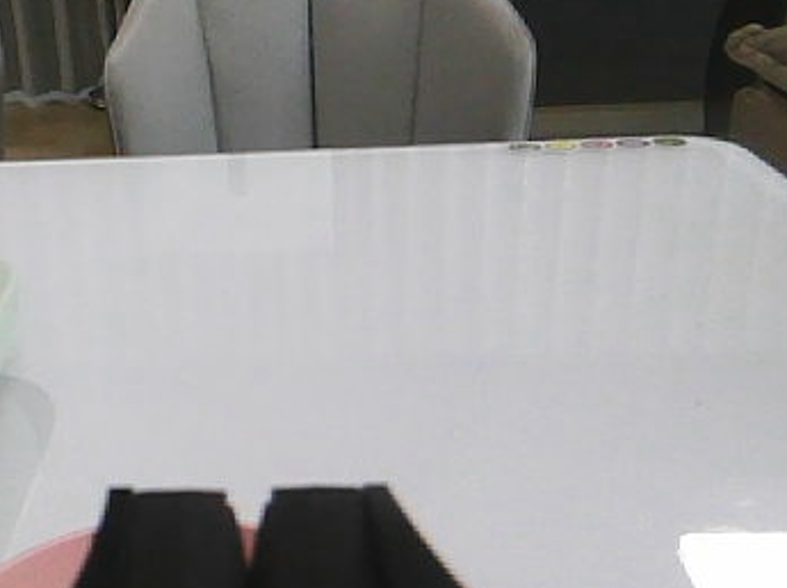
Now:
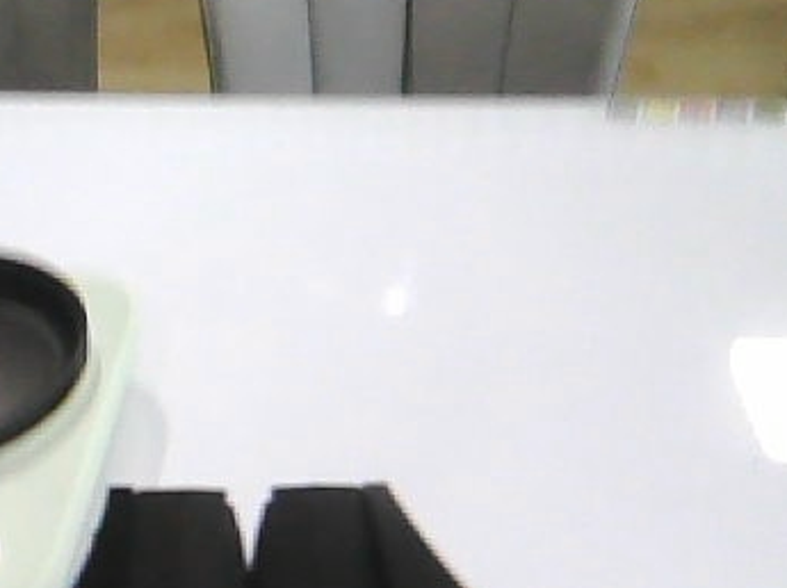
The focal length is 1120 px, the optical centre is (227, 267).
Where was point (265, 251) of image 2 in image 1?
[164, 259]
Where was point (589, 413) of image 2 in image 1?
[514, 371]
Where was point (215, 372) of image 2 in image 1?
[107, 356]
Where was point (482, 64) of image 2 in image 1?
hidden
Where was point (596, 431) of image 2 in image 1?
[523, 385]
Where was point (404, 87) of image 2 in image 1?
hidden
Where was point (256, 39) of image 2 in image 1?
[163, 140]
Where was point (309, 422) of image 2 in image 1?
[210, 393]
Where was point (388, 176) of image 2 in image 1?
[293, 199]
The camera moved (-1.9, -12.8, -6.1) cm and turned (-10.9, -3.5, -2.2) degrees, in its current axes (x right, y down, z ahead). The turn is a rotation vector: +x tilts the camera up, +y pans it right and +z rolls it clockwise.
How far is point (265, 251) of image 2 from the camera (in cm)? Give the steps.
Same point in image 1: (164, 259)
Lens distortion: small
Without the rotation = (164, 259) rotated by (10.9, 3.5, 2.2) degrees = (237, 42)
Shift in y = 42 - 251 = -209 px
Pixels from centre = 42 - 267 = -225 px
Depth = (focal length * move down - pixels from centre * move ahead) / shift = (1120 * (-12.8) - (-225) * (-6.1)) / (-209) = (-14336 - 1372.5) / (-209) = -15708.5 / (-209) = 75.2 cm
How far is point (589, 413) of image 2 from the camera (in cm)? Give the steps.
Same point in image 1: (514, 371)
Lens distortion: small
Without the rotation = (514, 371) rotated by (10.9, 3.5, 2.2) degrees = (588, 170)
Shift in y = 170 - 413 = -243 px
Pixels from centre = 170 - 267 = -97 px
Depth = (focal length * move down - pixels from centre * move ahead) / shift = (1120 * (-12.8) - (-97) * (-6.1)) / (-243) = (-14336 - 591.7) / (-243) = -14927.7 / (-243) = 61.4 cm
